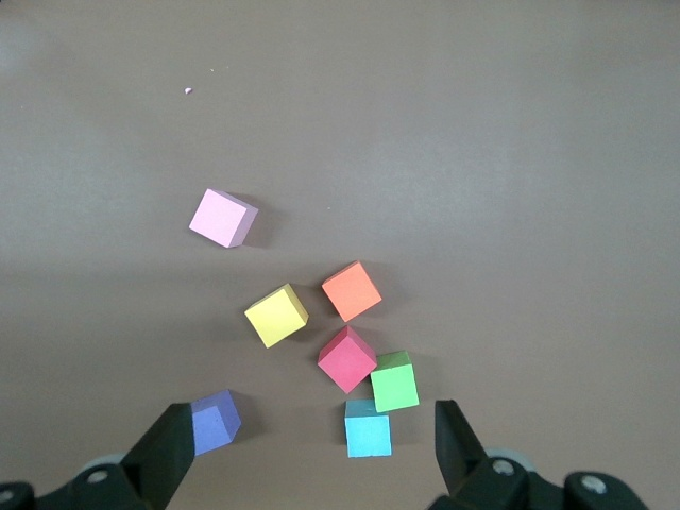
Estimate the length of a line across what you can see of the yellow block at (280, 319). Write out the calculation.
Physical span ≈ 6.1 cm
Edge pixels: (265, 296), (289, 334)
Apparent span = √((289 − 265)² + (334 − 296)²) = 45 px
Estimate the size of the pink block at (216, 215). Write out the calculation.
Physical span ≈ 7.5 cm
Edge pixels: (198, 206), (248, 231)
Apparent span = √((248 − 198)² + (231 − 206)²) = 56 px
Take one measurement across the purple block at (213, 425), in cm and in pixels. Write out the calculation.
Physical span ≈ 7.1 cm
Edge pixels: (203, 399), (221, 446)
Apparent span = √((221 − 203)² + (446 − 399)²) = 50 px
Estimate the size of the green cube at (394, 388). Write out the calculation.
Physical span ≈ 7.5 cm
Edge pixels: (388, 354), (398, 408)
Apparent span = √((398 − 388)² + (408 − 354)²) = 55 px
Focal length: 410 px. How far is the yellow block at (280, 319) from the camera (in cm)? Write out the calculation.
Distance = focal length × physical span / apparent span = 410 × 6.1 / 45 = 55.6 cm
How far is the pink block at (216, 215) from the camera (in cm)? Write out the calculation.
Distance = focal length × physical span / apparent span = 410 × 7.5 / 56 = 54.9 cm
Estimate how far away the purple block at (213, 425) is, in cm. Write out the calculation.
Distance = focal length × physical span / apparent span = 410 × 7.1 / 50 = 58.2 cm
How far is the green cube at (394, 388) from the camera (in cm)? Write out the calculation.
Distance = focal length × physical span / apparent span = 410 × 7.5 / 55 = 55.9 cm
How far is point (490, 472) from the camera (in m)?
0.103
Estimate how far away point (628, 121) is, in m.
0.579
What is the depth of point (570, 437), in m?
0.620
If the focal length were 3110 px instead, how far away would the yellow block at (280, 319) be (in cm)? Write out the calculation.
Distance = focal length × physical span / apparent span = 3110 × 6.1 / 45 = 421.6 cm
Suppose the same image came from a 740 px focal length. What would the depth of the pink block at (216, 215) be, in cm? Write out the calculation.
Distance = focal length × physical span / apparent span = 740 × 7.5 / 56 = 99.1 cm
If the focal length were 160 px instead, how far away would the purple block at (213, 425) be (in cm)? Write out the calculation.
Distance = focal length × physical span / apparent span = 160 × 7.1 / 50 = 22.7 cm
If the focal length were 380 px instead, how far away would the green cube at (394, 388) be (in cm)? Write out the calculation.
Distance = focal length × physical span / apparent span = 380 × 7.5 / 55 = 51.8 cm
